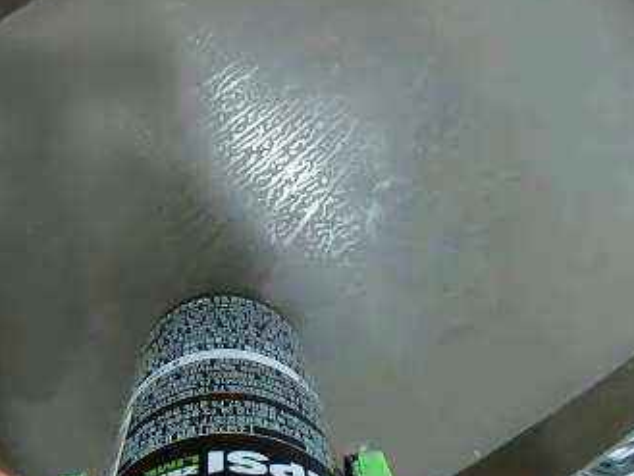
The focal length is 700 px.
Query: From this vantage point, how far off is the spot at pixel <322, 276>? Give it in cm. Digits only.
Result: 25.7
Query: distance the spot at pixel <369, 359> and the spot at pixel <449, 137>
Give it in cm. Digits only.
Result: 9.0
Query: I want to know how far the spot at pixel <449, 137> is from the camera. Give it in cm. Digits only.
Result: 26.0
Query: Measure the spot at pixel <52, 236> to the spot at pixel <322, 234>, straight line. Give it in cm. Digits only.
Result: 9.7
Query: What is the distance between the camera and the spot at pixel <370, 70>? Give it in cm. Digits only.
Result: 24.9
Query: What's the distance from my viewpoint to the spot at pixel <369, 359>? Give it in cm. Digits only.
Result: 26.6
Query: Tell me the distance from the viewpoint to the spot at pixel <363, 330>. Give it in cm. Digits only.
Result: 26.4
Query: Estimate depth: the spot at pixel <322, 234>. Give it in cm. Digits only.
Result: 25.4
